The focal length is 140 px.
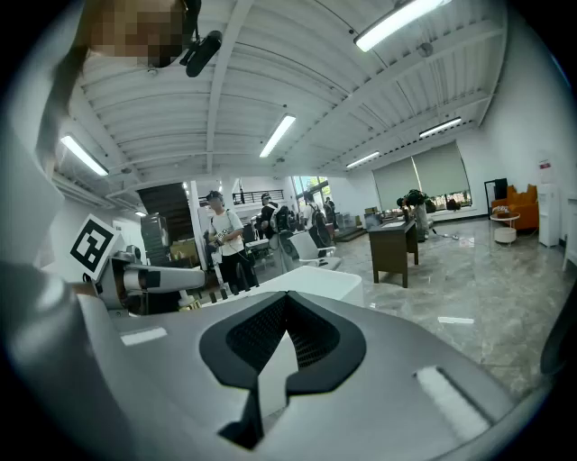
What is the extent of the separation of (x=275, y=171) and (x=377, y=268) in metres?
3.568

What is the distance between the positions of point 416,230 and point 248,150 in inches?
136.35

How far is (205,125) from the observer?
1.640m

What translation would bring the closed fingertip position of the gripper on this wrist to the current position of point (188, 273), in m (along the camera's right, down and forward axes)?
(-0.126, 0.009, 0.043)

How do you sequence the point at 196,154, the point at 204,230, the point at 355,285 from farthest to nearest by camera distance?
1. the point at 204,230
2. the point at 196,154
3. the point at 355,285

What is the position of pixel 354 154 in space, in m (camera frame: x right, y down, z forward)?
(1.963, -2.166, 3.623)

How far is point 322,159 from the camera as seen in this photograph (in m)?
4.080

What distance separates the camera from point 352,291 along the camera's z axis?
2.592 feet

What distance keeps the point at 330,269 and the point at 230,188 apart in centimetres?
293.1

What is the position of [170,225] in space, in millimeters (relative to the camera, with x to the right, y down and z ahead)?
(-3143, -6, 2926)

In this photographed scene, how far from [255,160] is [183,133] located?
1.894 metres

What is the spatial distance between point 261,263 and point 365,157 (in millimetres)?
4326

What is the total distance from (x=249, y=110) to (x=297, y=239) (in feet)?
6.820

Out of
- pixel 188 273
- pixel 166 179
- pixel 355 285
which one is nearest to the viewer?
pixel 188 273

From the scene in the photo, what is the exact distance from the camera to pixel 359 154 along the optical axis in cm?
354.0

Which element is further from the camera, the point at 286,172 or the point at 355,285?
the point at 286,172

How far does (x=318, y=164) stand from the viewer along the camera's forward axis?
4.376 meters

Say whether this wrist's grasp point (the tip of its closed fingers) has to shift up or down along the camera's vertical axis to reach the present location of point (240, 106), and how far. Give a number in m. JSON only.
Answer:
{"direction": "up", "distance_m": 1.765}

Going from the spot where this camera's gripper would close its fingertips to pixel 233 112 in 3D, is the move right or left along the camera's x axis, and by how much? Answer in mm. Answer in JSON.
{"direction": "left", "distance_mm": 840}

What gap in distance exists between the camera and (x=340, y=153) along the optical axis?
377.7 centimetres

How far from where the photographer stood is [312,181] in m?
5.515

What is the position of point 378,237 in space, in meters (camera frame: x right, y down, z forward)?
(1.102, 0.143, 1.525)

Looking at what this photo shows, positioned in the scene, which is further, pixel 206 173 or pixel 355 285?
pixel 206 173

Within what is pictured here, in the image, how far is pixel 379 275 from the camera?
177.8 centimetres

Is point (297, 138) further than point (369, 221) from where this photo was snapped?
No

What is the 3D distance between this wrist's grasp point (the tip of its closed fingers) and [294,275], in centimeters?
128.9

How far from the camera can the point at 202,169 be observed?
275.0 centimetres
